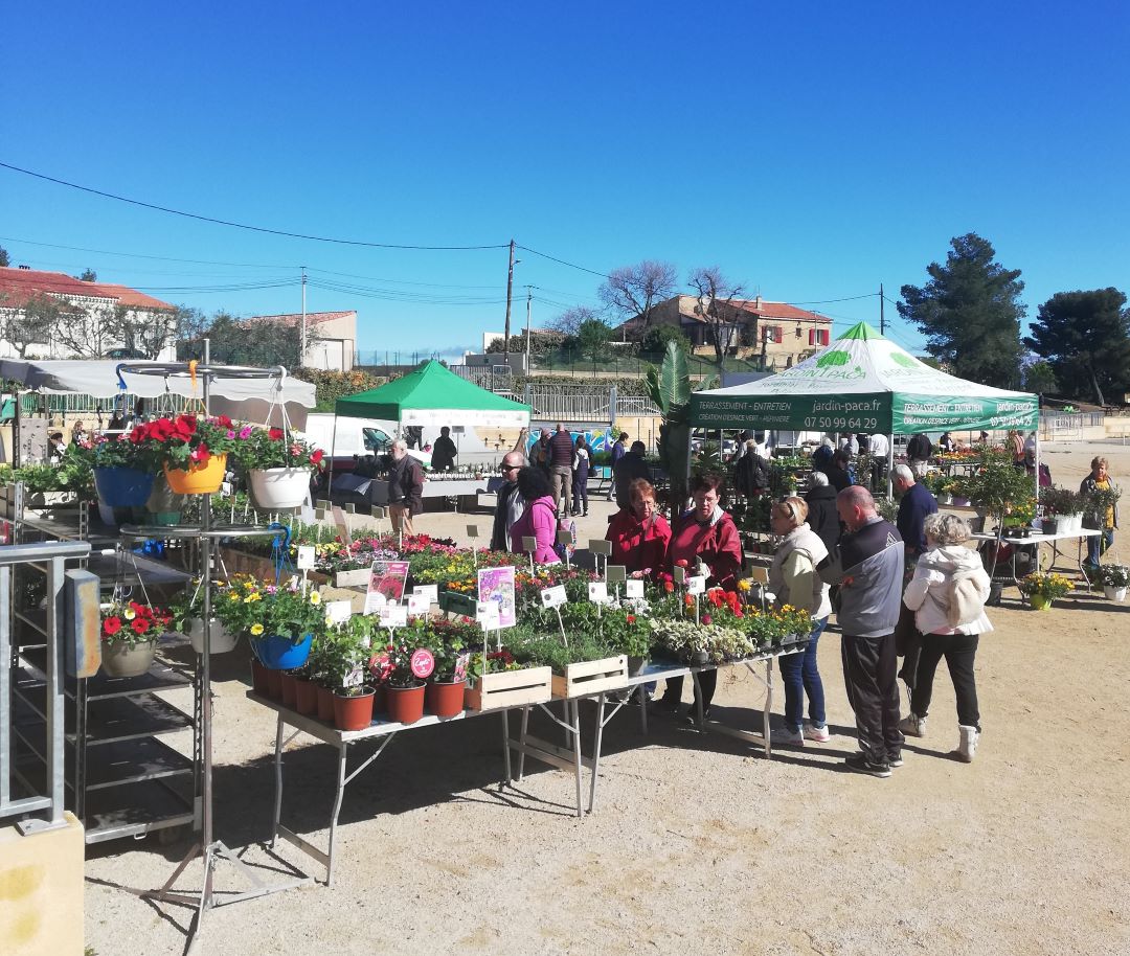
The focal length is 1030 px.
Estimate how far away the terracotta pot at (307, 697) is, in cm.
455.9
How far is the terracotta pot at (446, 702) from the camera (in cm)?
462.5
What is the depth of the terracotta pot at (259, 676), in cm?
489.8
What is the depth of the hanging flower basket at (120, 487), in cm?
479.7
